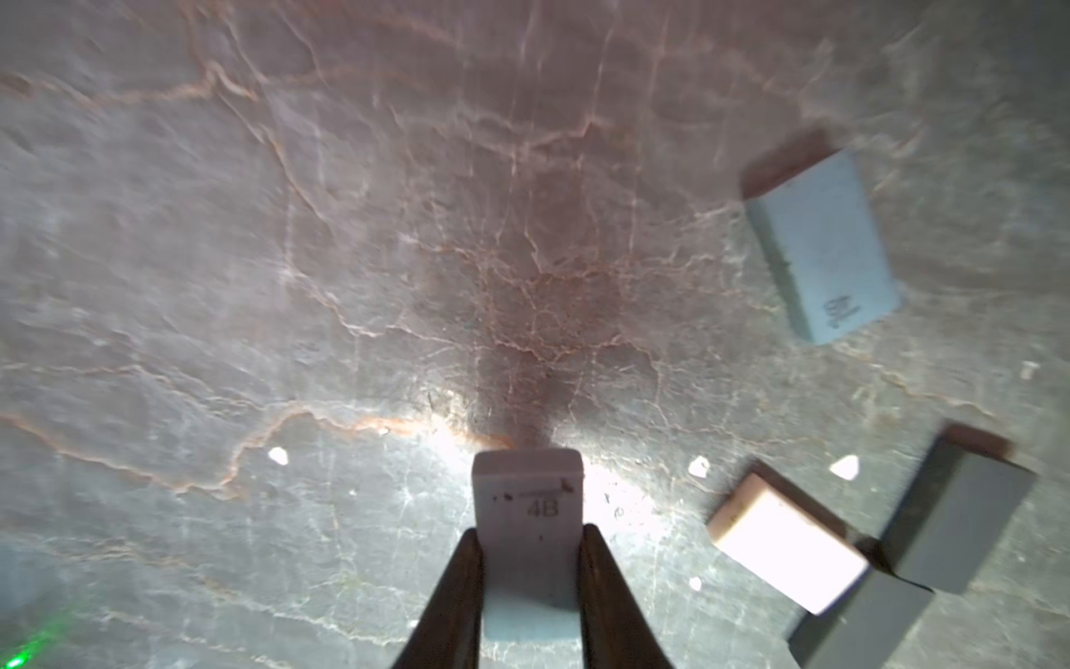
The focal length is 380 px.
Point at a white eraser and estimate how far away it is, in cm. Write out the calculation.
Location: (759, 528)
Opposite edges: (725, 502), (844, 590)
Span in the image = √((844 - 725)² + (590 - 502)²) = 148 px
Physical span ≈ 4.7 cm
Depth = focal length × physical span / span in the image = 380 × 4.7 / 148 = 12.1 cm
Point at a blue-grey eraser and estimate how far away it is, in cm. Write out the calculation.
Location: (811, 219)
Opposite edges: (795, 176), (855, 328)
Span in the image = √((855 - 795)² + (328 - 176)²) = 163 px
Physical span ≈ 4.4 cm
Depth = focal length × physical span / span in the image = 380 × 4.4 / 163 = 10.3 cm
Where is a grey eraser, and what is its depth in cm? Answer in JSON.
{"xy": [852, 637], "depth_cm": 12.8}
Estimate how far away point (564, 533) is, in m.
0.085
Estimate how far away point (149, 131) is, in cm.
10.9
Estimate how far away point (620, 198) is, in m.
0.109
